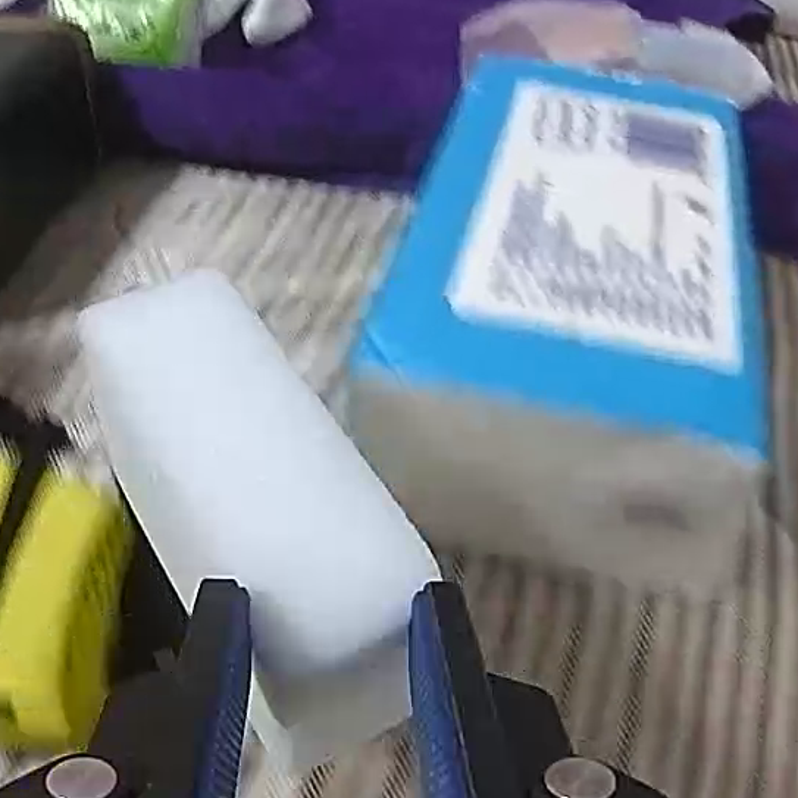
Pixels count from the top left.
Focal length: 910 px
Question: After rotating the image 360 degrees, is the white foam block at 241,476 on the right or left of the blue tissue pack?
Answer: Left.

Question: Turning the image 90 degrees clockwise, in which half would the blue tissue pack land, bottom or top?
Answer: Bottom.

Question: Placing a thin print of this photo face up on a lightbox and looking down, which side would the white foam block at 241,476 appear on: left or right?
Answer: Left.

